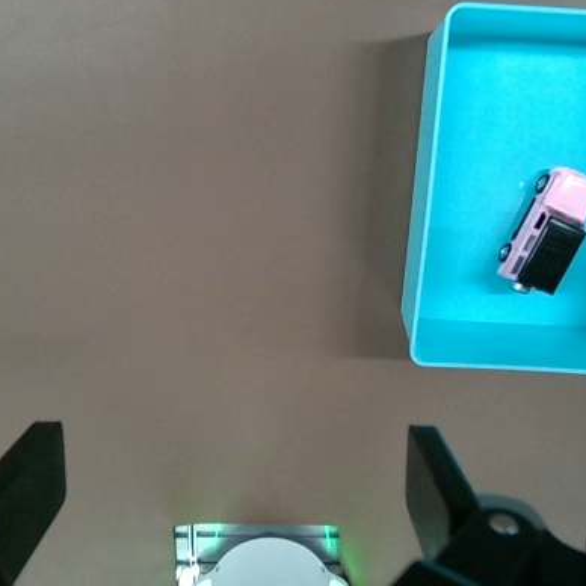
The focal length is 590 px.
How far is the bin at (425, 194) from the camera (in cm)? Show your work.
Real size ≈ 31.8 cm
Edge pixels: (549, 371), (583, 9)
Apparent size = √((583 − 549)² + (371 − 9)²) = 364 px
Distance from the camera = focal length × real size / apparent size = 590 × 31.8 / 364 = 51.5 cm
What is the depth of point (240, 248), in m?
0.625
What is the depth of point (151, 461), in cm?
68.2
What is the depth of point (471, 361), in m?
0.541
